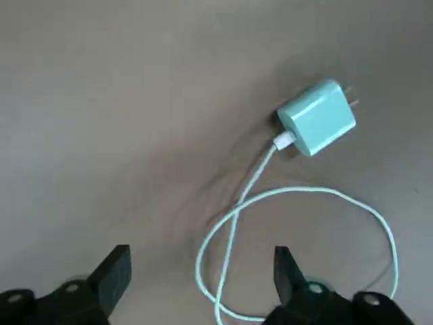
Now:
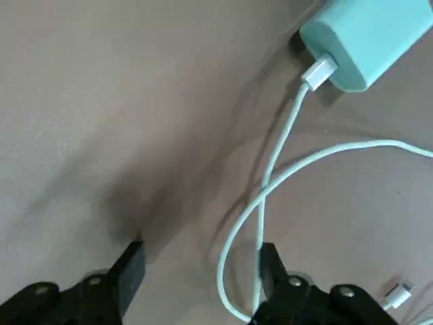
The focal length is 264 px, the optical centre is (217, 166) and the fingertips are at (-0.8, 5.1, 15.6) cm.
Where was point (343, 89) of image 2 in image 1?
[301, 151]
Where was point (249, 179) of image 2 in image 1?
[230, 197]
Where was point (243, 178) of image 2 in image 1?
[225, 197]
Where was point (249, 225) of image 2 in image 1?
[225, 228]
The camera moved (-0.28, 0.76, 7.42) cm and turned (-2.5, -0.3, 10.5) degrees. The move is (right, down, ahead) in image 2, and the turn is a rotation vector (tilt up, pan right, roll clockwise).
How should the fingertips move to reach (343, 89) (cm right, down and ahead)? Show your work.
Match in image 1: (301, 151)
Lens distortion: small
With the camera's turn undone = (301, 151) rotated by (2.5, 0.3, -10.5) degrees = (298, 124)
Parallax in x = 298 - 343 = -45 px
Pixels from centre = 298 - 217 = 81 px
Depth = (focal length × move right - pixels from centre × move ahead) / parallax = (264 × (-0.28) - 81 × 7.42) / (-45) = (-73.92 - 601.02) / (-45) = -674.94 / (-45) = 15.0 cm
Right of the camera = (x - centre x) × depth / focal length = (343 - 217) × 15.0 / 264 = 7.2 cm
Down from the camera = (y - centre y) × depth / focal length = (89 - 166) × 15.0 / 264 = -4.4 cm
Offset = (right, down, depth) - fingertips = (7.2, -4.4, 15.0) - (-0.8, 5.1, 15.6) = (8.0, -9.5, -0.6) cm
Between the fingers? no
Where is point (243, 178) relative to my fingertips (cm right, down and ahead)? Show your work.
Match in image 1: (225, 197)
Lens distortion: small
With the camera's turn undone = (225, 197) rotated by (2.5, 0.3, -10.5) degrees = (231, 183)
Parallax in x = 231 - 243 = -12 px
Pixels from centre = 231 - 217 = 14 px
Depth = (focal length × move right - pixels from centre × move ahead) / parallax = (264 × (-0.28) - 14 × 7.42) / (-12) = (-73.92 - 103.88) / (-12) = -177.8 / (-12) = 14.8 cm
Right of the camera = (x - centre x) × depth / focal length = (243 - 217) × 14.8 / 264 = 1.5 cm
Down from the camera = (y - centre y) × depth / focal length = (178 - 166) × 14.8 / 264 = 0.7 cm
Offset = (right, down, depth) - fingertips = (1.5, 0.7, 14.8) - (-0.8, 5.1, 15.6) = (2.3, -4.4, -0.8) cm
Between the fingers? no
